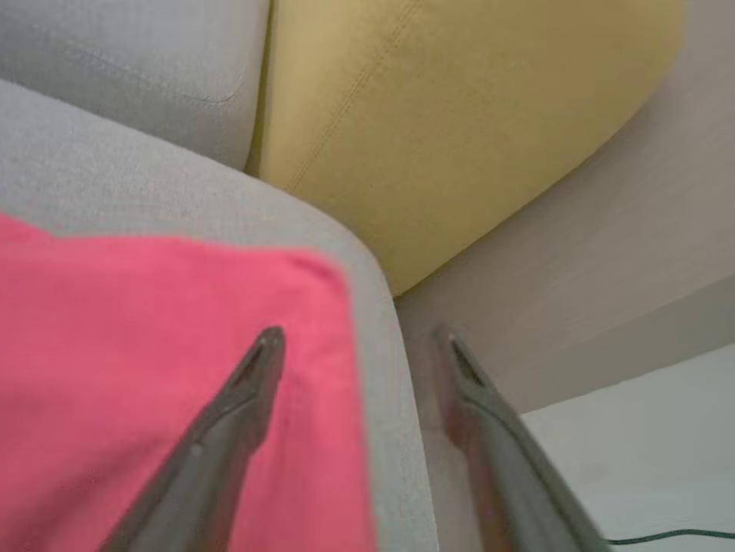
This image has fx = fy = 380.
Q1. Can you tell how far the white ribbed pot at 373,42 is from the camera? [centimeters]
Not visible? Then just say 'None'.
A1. None

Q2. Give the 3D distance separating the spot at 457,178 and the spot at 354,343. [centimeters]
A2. Approximately 24cm.

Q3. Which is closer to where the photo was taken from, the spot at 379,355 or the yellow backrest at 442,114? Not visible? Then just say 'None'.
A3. The spot at 379,355.

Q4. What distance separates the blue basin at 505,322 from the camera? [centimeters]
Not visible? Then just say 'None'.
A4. None

